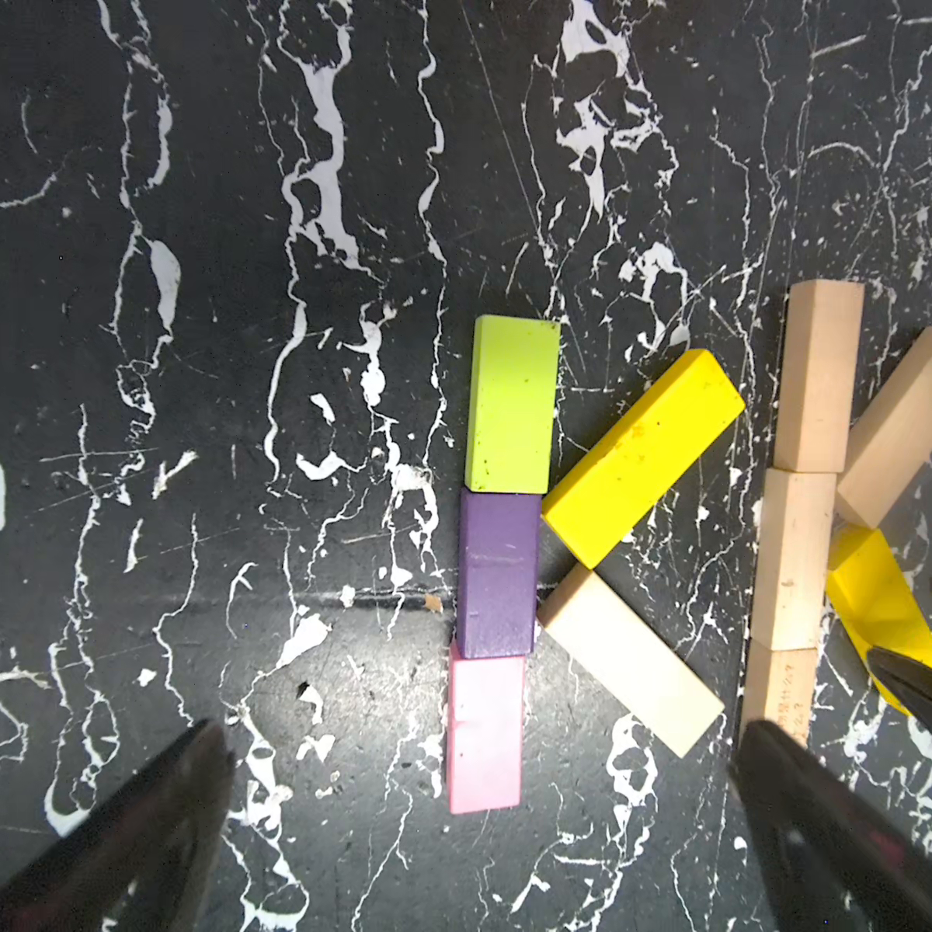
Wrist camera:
Seen from the hand camera, aiming at the green block located at (514, 370) calls for a shift up.
To bring the tool in line with the tan block located at (897, 432), nudge it right.
Horizontally, the yellow block located at (607, 493) is offset from the gripper to the right.
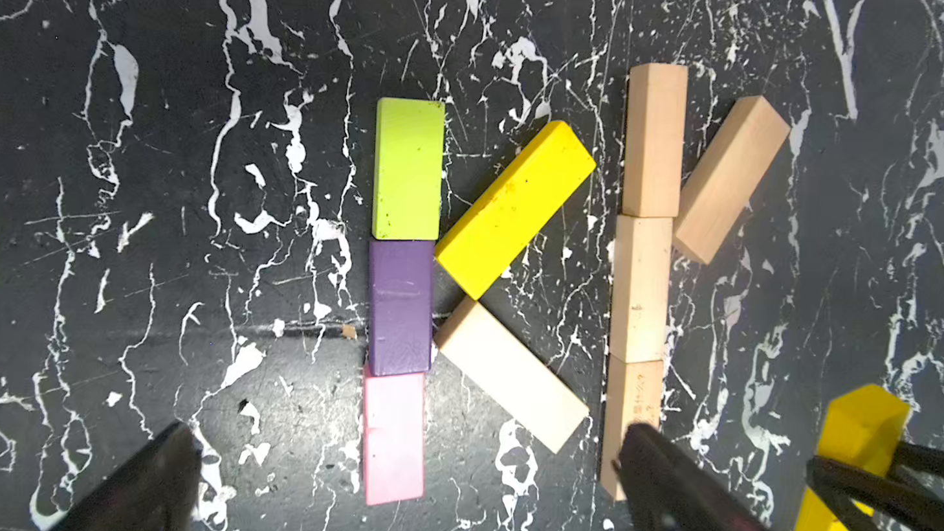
Seen from the hand camera, aiming at the green block located at (408, 120) calls for a shift up.
To bring the tool in line with the tan block located at (735, 160), nudge it right.
Horizontally, the yellow block located at (494, 231) is offset from the gripper to the right.
